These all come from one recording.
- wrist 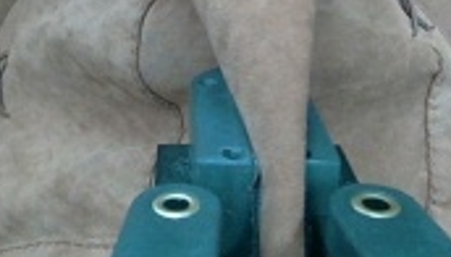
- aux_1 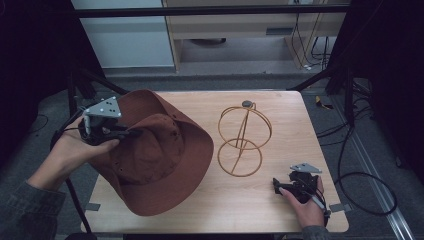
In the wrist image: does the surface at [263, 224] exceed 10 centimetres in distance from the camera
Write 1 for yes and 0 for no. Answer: 0
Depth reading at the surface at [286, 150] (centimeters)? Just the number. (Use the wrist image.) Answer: 8.7
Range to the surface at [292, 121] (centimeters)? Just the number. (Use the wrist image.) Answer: 8.8
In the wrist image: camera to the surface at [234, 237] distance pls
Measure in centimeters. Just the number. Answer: 8.4
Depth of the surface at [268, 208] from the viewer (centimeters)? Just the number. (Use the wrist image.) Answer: 8.6
